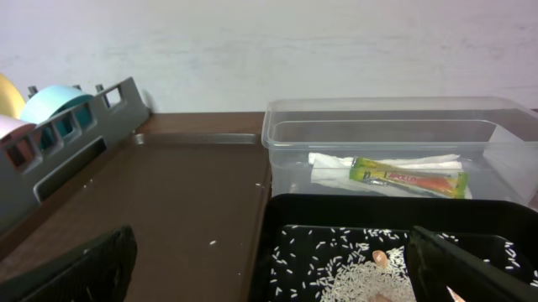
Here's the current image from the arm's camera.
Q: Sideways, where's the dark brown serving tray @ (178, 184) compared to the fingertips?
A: 130 mm left
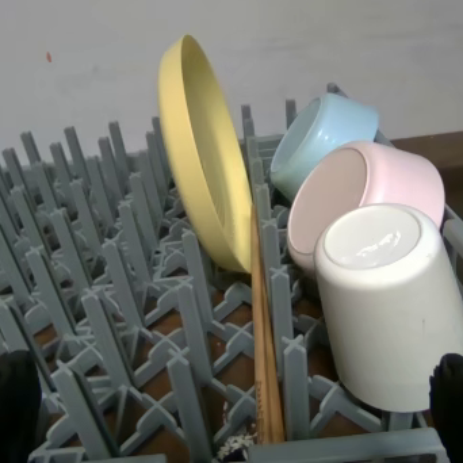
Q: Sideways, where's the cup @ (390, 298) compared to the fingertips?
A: 65 mm right
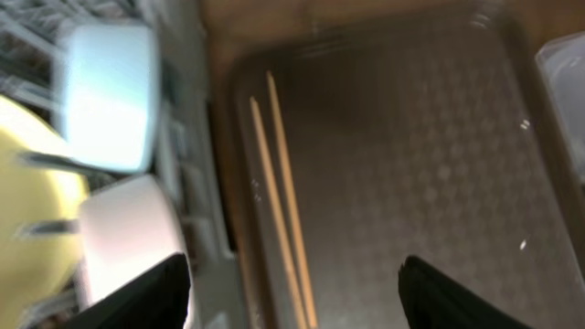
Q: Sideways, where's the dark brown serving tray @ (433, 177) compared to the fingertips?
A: 129 mm right
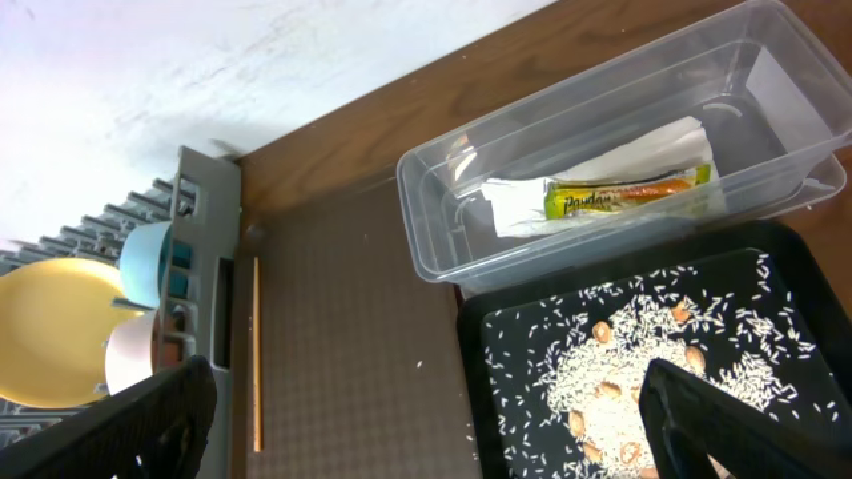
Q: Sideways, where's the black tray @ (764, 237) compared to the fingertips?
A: 269 mm right
